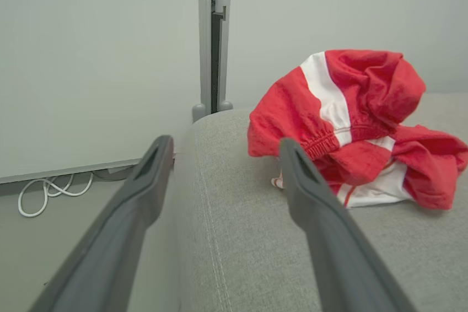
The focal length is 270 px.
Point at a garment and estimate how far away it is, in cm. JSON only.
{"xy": [338, 105], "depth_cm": 27.4}
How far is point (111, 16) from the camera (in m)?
0.597
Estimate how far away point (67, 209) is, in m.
0.729
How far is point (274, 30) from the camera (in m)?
0.711
